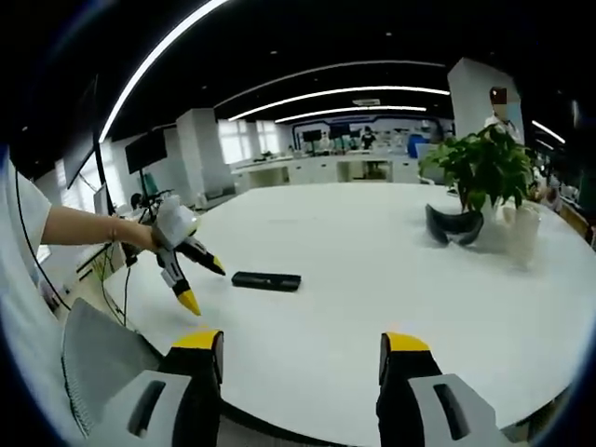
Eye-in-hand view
Looking through the camera, the surface at (343,210) is about 28.0in away.
Looking through the camera, the surface at (308,122) is about 131.0in away.
Looking through the camera, the surface at (357,293) is about 13.5in away.
Looking through the camera, the surface at (169,218) is about 10.5in away.
